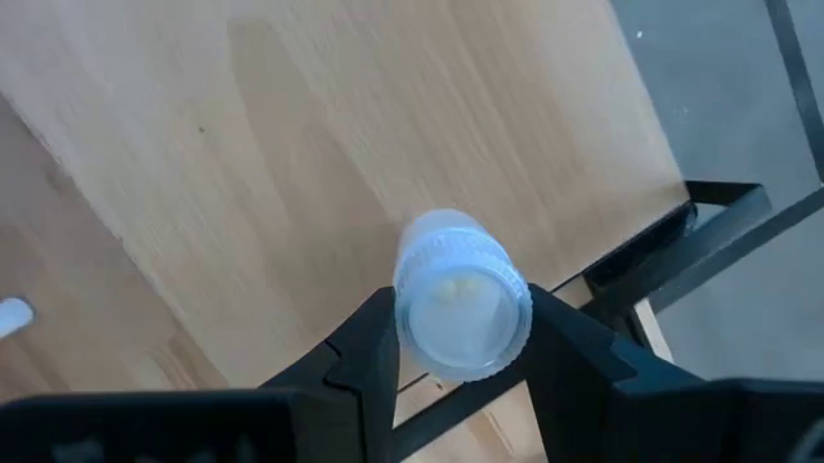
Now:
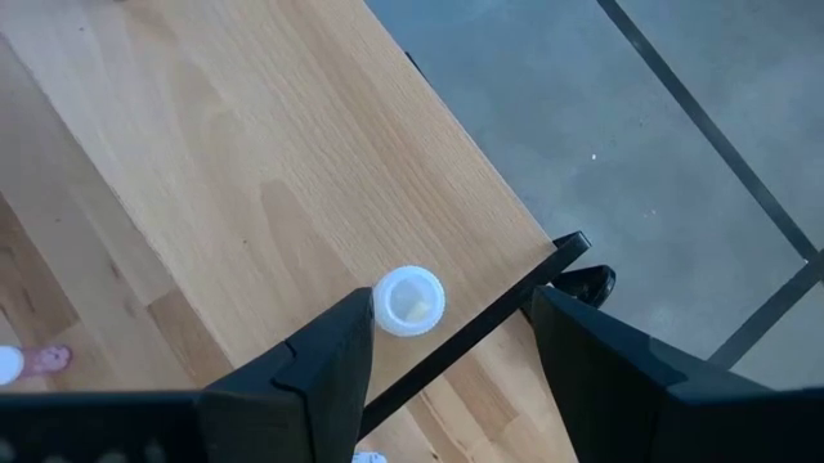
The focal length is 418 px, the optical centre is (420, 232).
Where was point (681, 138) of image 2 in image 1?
[744, 26]
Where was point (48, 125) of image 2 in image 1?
out of view
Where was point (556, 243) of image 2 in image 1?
[695, 190]
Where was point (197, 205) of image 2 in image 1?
[111, 50]
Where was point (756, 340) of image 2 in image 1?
[744, 256]
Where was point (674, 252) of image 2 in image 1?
[693, 159]
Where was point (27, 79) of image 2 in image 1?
out of view
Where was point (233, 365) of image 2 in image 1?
[188, 328]
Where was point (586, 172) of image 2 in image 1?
hidden
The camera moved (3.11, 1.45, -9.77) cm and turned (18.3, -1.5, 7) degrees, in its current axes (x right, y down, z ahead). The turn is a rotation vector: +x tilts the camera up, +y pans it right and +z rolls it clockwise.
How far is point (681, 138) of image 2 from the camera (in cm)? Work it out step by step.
Match in image 1: (744, 26)
Lens distortion: small
Corrected for the turn = (744, 26) rotated by (-18.3, 1.5, -7) degrees = (708, 137)
Parallax in x = 708 − 681 = 27 px
Pixels from centre = 708 − 420 = 288 px
Depth = (focal length × move right − pixels from centre × move ahead) / parallax = (418 × 3.11 − 288 × (-9.77)) / 27 = (1299.98 − (-2813.76)) / 27 = 4113.74 / 27 = 152.4 cm
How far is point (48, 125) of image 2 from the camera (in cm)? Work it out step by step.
Match in image 1: out of view, so can't triangulate
Depth by eye ≈ 37.5 cm
